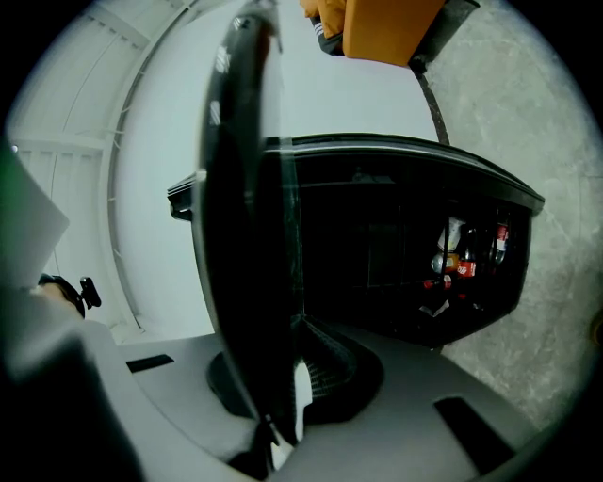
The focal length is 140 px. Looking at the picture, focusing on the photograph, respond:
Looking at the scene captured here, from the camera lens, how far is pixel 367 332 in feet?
1.02

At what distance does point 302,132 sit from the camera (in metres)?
0.42

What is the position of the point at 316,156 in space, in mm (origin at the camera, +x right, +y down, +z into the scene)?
(17, -108, 161)

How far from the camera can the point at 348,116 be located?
39.7 cm

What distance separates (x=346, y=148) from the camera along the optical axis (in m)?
0.16

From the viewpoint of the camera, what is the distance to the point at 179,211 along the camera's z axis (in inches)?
8.80

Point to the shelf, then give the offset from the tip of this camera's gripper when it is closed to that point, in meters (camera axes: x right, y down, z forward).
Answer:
[377, 226], offset (0.275, -0.112, 0.369)

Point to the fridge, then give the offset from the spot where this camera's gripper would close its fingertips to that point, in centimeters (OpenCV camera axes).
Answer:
(397, 246), offset (35.9, -4.1, 36.8)

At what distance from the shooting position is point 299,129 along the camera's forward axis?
424mm

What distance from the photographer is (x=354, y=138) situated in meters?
0.39

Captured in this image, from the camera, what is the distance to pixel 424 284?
388 mm
